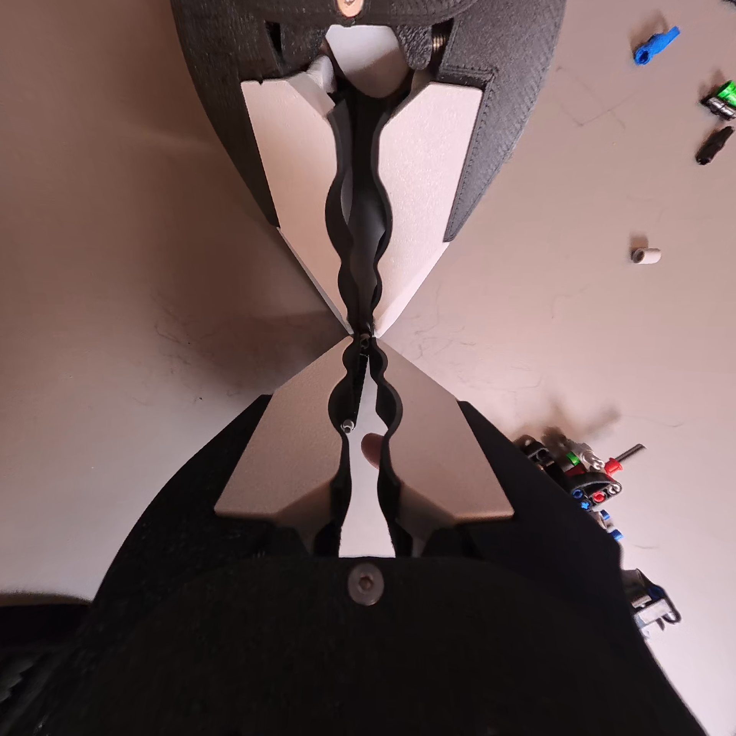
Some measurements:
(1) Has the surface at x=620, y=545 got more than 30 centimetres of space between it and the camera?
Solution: No
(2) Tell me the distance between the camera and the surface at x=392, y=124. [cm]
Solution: About 8.5 centimetres
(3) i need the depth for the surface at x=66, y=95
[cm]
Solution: About 14.8 centimetres
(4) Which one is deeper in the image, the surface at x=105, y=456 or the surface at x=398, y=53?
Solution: The surface at x=105, y=456
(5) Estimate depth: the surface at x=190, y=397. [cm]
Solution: About 17.4 centimetres
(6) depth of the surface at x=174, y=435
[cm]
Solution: About 17.8 centimetres
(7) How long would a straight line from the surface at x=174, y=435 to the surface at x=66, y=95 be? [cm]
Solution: About 17.6 centimetres
